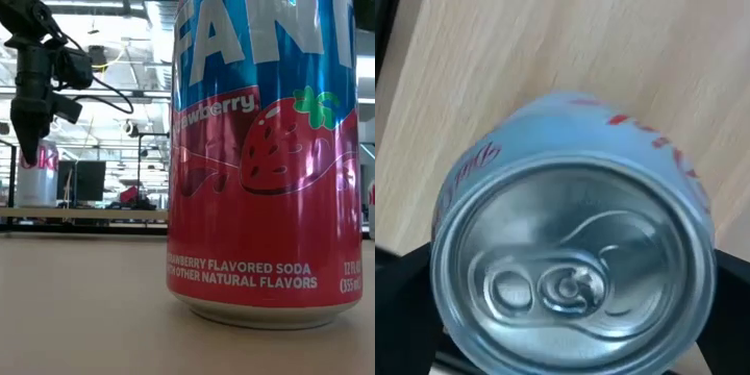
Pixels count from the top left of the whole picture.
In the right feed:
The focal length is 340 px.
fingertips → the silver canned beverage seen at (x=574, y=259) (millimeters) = 41
